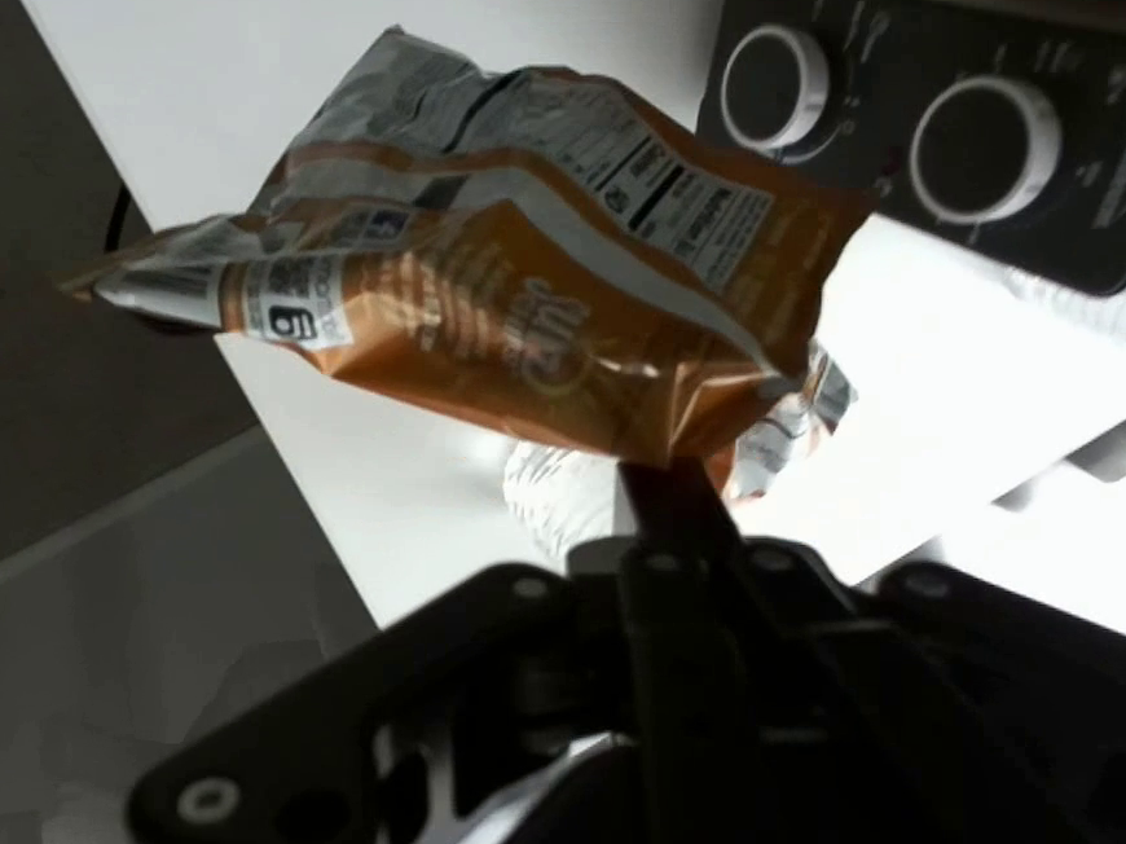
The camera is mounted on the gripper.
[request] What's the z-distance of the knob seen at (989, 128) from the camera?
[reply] About 28.8 cm.
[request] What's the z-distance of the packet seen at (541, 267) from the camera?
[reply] About 15.3 cm.
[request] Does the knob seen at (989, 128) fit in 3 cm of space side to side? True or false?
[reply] False.
